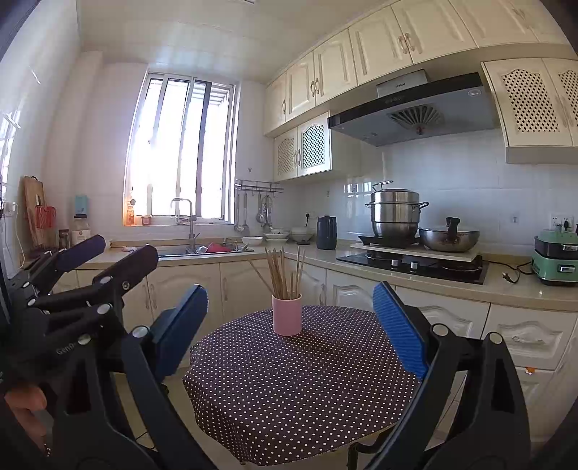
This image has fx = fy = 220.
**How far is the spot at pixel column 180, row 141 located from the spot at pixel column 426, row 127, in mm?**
My estimate is 1809 millimeters.

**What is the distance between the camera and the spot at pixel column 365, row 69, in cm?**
99.4 centimeters or so.

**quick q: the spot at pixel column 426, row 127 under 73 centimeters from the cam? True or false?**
False

